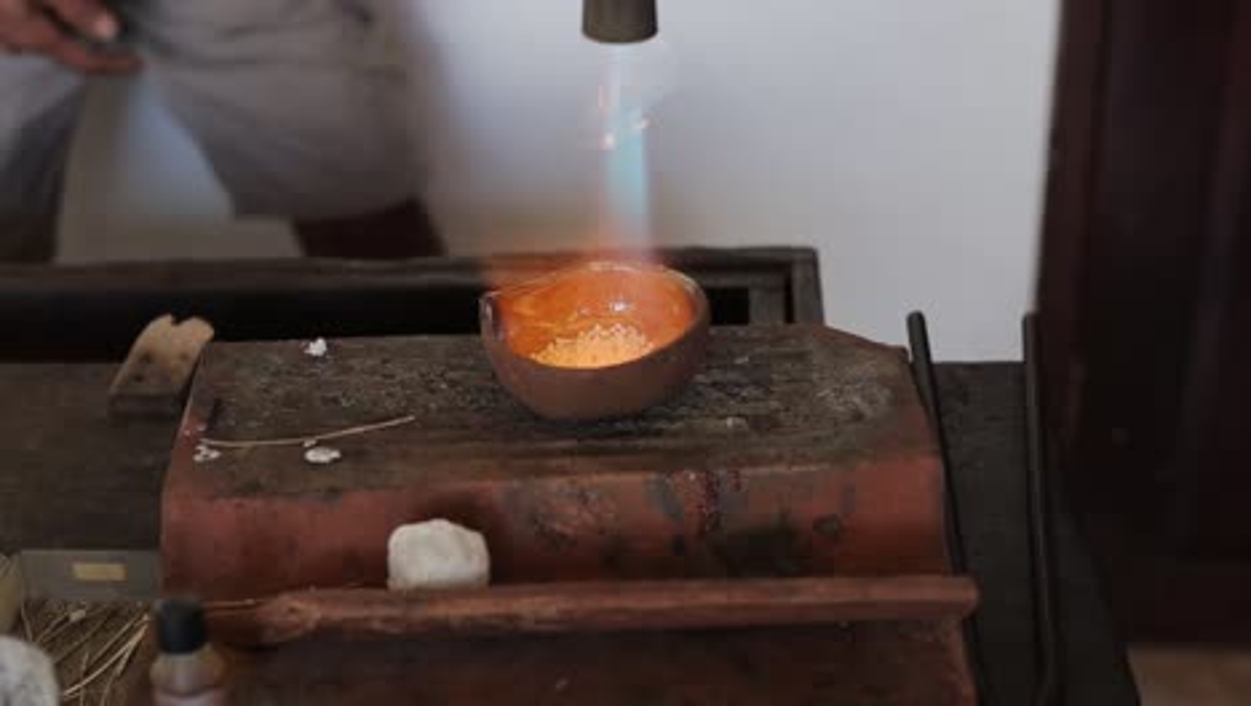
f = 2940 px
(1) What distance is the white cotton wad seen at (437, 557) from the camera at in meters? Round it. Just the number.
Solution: 1.3
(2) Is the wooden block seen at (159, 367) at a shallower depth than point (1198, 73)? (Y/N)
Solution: Y.
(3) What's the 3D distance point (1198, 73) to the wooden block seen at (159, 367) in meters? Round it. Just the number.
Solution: 0.8
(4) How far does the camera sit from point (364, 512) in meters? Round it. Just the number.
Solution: 1.4
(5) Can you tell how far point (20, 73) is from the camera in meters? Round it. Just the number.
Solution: 2.0
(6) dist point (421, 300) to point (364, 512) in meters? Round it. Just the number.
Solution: 0.4
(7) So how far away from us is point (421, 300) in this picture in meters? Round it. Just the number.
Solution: 1.7
